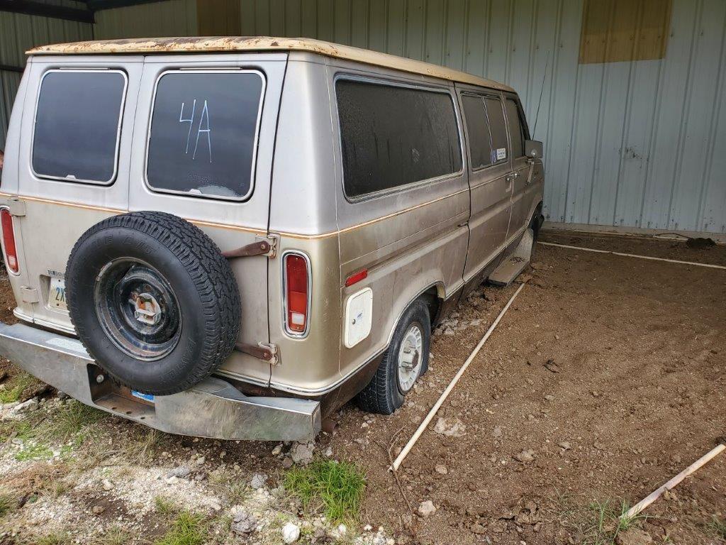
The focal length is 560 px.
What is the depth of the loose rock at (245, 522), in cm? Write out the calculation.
Edge pixels: (231, 523), (256, 523)
Physical span ≈ 12.0 cm
Apparent span = 256 - 231 = 25 px
Distance from the camera = focal length × physical span / apparent span = 560 × 12.0 / 25 = 268.8 cm
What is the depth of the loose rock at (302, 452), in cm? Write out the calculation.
Edge pixels: (290, 453), (313, 453)
Physical span ≈ 12.5 cm
Apparent span = 313 - 290 = 23 px
Distance from the camera = focal length × physical span / apparent span = 560 × 12.5 / 23 = 304.3 cm
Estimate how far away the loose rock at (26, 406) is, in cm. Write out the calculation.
Edge pixels: (12, 409), (38, 402)
Physical span ≈ 16.9 cm
Apparent span = √((38 - 12)² + (409 - 402)²) = 27 px
Distance from the camera = focal length × physical span / apparent span = 560 × 16.9 / 27 = 350.5 cm
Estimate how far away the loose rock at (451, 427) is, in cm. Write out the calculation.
Edge pixels: (434, 426), (465, 429)
Physical span ≈ 19.5 cm
Apparent span = √((465 - 434)² + (429 - 426)²) = 31 px
Distance from the camera = focal length × physical span / apparent span = 560 × 19.5 / 31 = 352.3 cm
